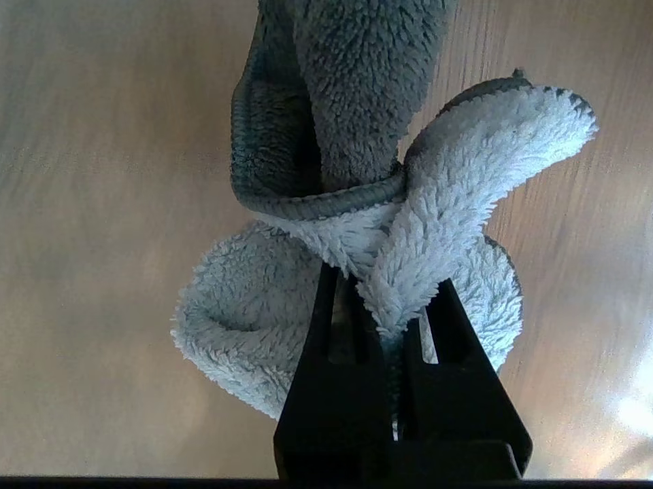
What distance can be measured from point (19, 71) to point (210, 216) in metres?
0.107

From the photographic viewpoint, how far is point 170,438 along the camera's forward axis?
297mm

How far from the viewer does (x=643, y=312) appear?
50.2 cm

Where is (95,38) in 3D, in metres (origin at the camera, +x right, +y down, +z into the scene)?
(-0.103, -0.093, 0.201)

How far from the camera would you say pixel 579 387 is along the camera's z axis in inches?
20.59

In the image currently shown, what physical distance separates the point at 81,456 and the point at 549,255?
1.311 ft

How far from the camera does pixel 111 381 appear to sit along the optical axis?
0.263 meters

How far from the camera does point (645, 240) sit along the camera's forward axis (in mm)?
449

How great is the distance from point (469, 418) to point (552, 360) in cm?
47.5

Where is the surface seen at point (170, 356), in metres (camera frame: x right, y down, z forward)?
(-0.096, 0.069, 0.274)

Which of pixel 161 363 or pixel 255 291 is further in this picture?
pixel 161 363

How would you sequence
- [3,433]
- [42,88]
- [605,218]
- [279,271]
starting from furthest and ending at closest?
[605,218]
[3,433]
[42,88]
[279,271]

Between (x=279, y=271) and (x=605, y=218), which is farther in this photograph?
(x=605, y=218)

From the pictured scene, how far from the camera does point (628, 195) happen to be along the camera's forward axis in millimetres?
409

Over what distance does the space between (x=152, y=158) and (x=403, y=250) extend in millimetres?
175

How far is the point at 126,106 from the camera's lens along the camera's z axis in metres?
0.216

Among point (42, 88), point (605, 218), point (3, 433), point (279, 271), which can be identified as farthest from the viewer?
point (605, 218)

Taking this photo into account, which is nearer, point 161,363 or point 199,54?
point 199,54

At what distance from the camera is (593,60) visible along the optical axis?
0.332 meters

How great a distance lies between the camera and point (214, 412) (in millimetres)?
306

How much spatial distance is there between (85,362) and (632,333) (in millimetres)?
572

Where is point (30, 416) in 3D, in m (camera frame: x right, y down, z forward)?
(-0.166, 0.097, 0.250)

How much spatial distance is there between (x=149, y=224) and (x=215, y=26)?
10.7cm
